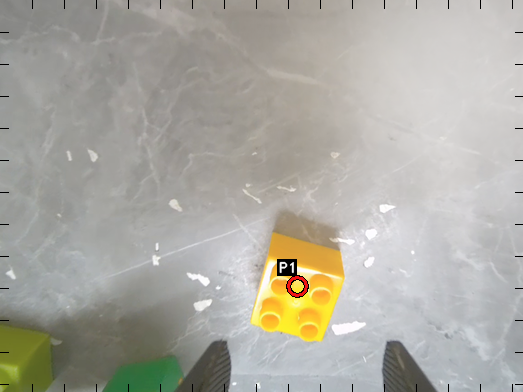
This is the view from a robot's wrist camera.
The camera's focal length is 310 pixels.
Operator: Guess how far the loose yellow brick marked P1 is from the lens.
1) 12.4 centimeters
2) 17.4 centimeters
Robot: 1
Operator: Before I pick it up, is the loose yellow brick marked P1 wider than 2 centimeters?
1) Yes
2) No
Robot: 1
